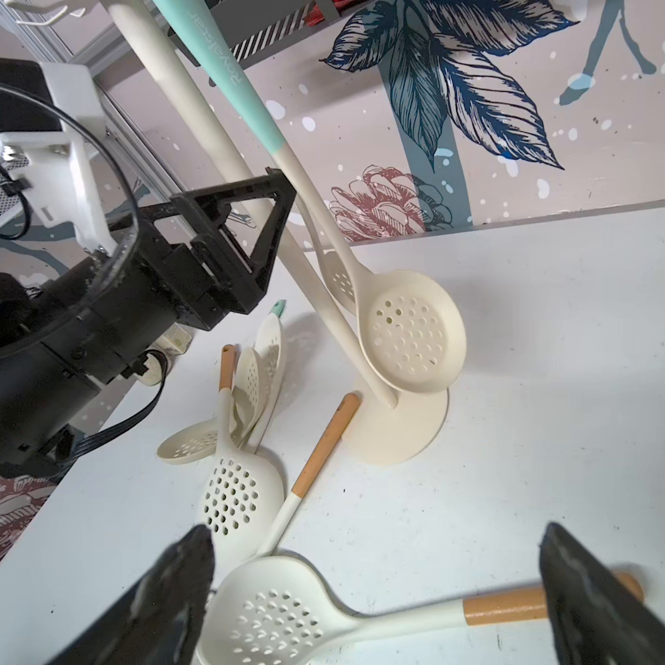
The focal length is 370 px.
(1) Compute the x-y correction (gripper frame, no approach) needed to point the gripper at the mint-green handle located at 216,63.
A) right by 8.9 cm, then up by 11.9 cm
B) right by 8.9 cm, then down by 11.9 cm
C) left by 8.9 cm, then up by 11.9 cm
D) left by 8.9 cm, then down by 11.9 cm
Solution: C)
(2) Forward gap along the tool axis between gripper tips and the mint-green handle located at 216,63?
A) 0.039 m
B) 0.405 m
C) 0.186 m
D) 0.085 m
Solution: C)
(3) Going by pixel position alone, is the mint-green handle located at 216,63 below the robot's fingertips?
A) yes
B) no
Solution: B)
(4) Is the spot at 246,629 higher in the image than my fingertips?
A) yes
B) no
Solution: B)
